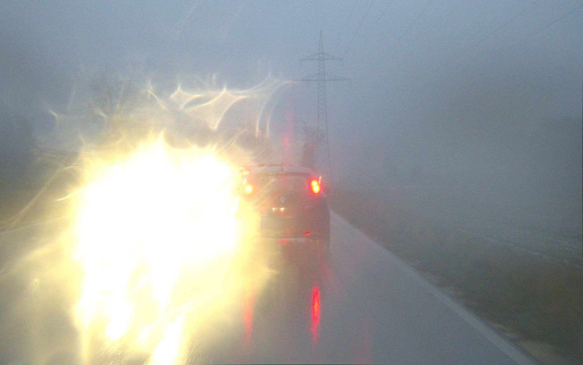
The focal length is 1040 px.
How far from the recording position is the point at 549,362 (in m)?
8.35

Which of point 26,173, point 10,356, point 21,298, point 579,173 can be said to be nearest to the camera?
point 10,356

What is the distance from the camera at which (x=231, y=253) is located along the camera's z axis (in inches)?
670

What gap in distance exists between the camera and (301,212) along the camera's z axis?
17118mm

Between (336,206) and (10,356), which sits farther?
(336,206)

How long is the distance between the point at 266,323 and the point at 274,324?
5.8 inches

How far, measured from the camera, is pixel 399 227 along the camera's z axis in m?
22.0

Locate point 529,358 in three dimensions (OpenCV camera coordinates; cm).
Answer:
(192, 143, 833)

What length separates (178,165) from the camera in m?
36.5

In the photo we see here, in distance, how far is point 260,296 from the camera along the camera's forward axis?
1719 cm

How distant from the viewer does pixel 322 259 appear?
56.0 ft

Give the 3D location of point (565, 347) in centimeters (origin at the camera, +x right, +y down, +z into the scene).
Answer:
(232, 140, 875)

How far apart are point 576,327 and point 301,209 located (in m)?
8.13

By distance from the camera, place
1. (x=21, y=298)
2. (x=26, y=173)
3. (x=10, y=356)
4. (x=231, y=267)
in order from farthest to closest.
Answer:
1. (x=26, y=173)
2. (x=231, y=267)
3. (x=21, y=298)
4. (x=10, y=356)

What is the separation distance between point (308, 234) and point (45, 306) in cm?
677

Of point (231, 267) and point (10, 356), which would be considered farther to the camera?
point (231, 267)

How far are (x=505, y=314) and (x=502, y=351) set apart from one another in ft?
5.12

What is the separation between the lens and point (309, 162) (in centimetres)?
1713

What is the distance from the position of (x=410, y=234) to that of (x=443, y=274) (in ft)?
20.6

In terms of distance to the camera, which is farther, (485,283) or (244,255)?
(244,255)

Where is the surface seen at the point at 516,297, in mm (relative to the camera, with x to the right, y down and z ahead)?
(2575, 1337, 11796)

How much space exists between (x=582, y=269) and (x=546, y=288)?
9.26 feet

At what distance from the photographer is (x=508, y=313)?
1041cm
